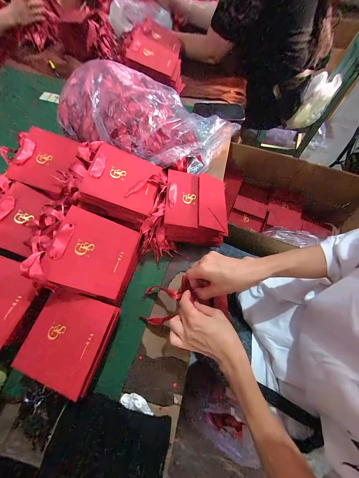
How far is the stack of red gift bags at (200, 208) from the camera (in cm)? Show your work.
Endpoints: (202, 173), (202, 245)
Real size: about 16.9 cm
Apparent size = 245 - 173 = 72 px
Focal length: about 190 px
Distance = focal length * real size / apparent size = 190 * 16.9 / 72 = 44.6 cm
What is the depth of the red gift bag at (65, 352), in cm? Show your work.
Endpoints: (90, 297), (45, 386)
Real size: about 17.5 cm
Apparent size = sqrt((90 - 45)^2 + (386 - 297)^2) = 100 px
Distance = focal length * real size / apparent size = 190 * 17.5 / 100 = 33.2 cm
